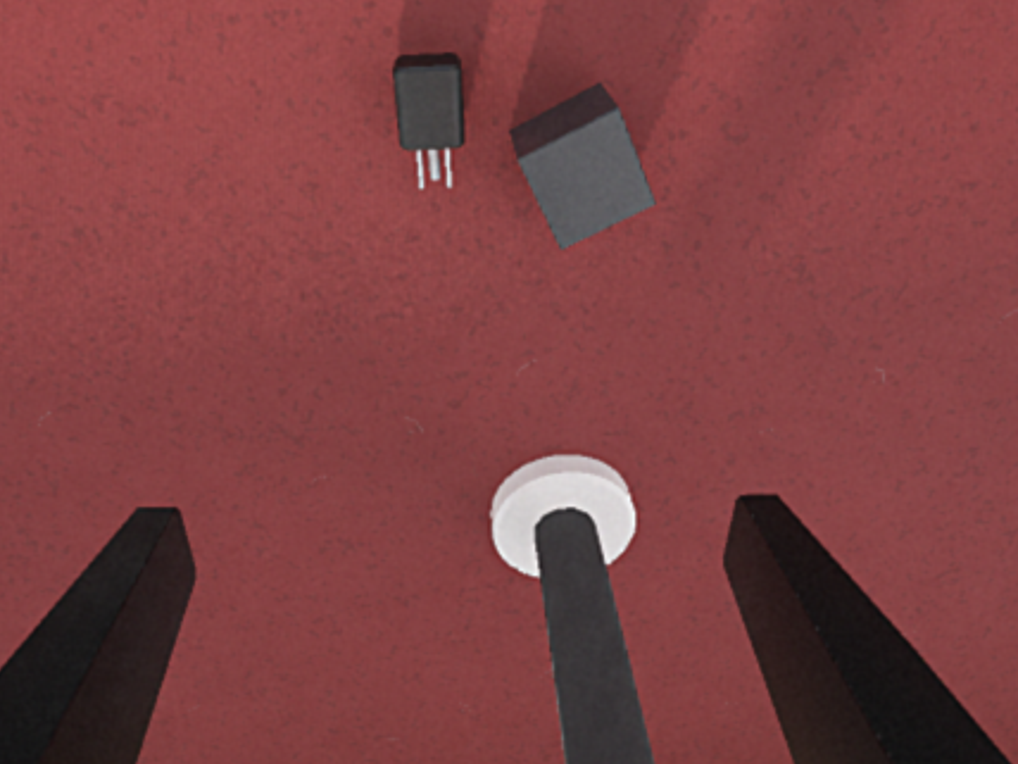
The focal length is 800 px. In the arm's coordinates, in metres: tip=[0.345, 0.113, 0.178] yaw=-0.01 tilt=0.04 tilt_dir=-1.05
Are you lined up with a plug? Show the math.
Plug: pixel (429, 105)
Going straight down, the gripper lands at: (444, 128)
Error right in the image ~ -0.006 m
Error up in the image ~ 0.009 m
Image right, in the arm's axes = (cos(yaw), sin(yaw)) = (cos(-0.01), sin(-0.01)) = (1.000, -0.010)
Image up, in the arm's axes = (-sin(yaw), cos(yaw)) = (0.010, 1.000)
Move = error right * image right + error up * image up = -0.006 * (1.000, -0.010) + 0.009 * (0.010, 1.000) = (-0.006, 0.009) m
New position = tip + move = (0.345, 0.113) + (-0.006, 0.009) = (0.339, 0.122) m
Distance to move = sqrt((-0.006)**2 + 0.009**2) = 0.011 m
Lined up (within 0.02 m)? 0.011 < 0.02, so yes
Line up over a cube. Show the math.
Cube: pixel (581, 165)
Going straight down, the gripper lands at: (444, 128)
Error right in the image ~ 0.058 m
Error up in the image ~ -0.012 m
Image right, in the arm's axes = (cos(yaw), sin(yaw)) = (cos(-0.01), sin(-0.01)) = (1.000, -0.010)
Image up, in the arm's axes = (-sin(yaw), cos(yaw)) = (0.010, 1.000)
Move = error right * image right + error up * image up = 0.058 * (1.000, -0.010) + (-0.012) * (0.010, 1.000) = (0.058, -0.013) m
New position = tip + move = (0.345, 0.113) + (0.058, -0.013) = (0.403, 0.100) m
Distance to move = sqrt(0.058**2 + (-0.013)**2) = 0.059 m
Lined up to begin with (within 0.02 m)? 0.059 >= 0.02, so no
